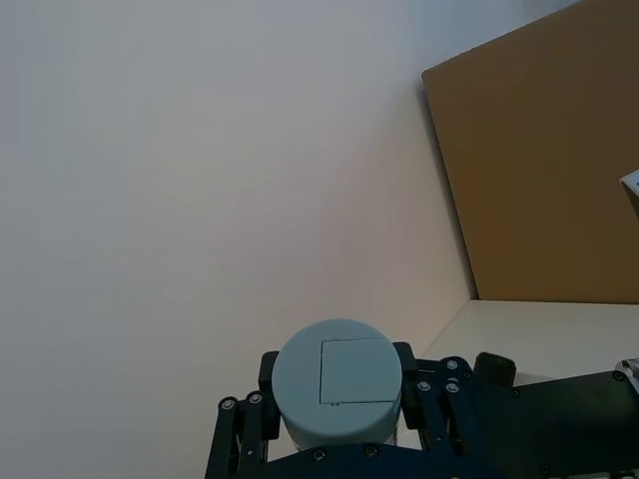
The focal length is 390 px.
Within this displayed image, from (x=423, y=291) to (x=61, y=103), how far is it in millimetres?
659

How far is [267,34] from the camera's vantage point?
547 mm

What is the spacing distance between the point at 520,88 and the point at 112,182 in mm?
665

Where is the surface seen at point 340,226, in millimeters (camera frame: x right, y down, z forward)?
(32, -12, 640)

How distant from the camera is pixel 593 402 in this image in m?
0.188

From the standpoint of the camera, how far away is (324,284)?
60.7 centimetres

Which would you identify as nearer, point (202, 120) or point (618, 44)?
point (202, 120)

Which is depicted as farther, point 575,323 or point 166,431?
point 575,323

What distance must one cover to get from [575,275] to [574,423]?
0.665 m

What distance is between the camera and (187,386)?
44.6cm

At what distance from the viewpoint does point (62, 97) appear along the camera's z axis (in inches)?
15.02

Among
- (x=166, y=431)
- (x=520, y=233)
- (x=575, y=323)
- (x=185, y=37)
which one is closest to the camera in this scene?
(x=166, y=431)

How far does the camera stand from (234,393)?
485 mm

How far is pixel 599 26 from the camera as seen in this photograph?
1.942ft

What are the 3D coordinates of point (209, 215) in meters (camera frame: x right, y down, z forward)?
(-0.137, -0.023, 0.483)

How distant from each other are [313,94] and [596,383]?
1.720ft

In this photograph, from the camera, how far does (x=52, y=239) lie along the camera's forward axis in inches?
14.57

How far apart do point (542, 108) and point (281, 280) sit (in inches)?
21.16

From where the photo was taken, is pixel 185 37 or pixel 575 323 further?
pixel 575 323

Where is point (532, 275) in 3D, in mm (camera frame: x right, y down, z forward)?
(429, 86, 793)

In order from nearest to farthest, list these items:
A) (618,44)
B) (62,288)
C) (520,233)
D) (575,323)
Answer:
(62,288), (618,44), (575,323), (520,233)

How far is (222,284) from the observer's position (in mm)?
488

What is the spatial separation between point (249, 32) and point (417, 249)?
492 mm
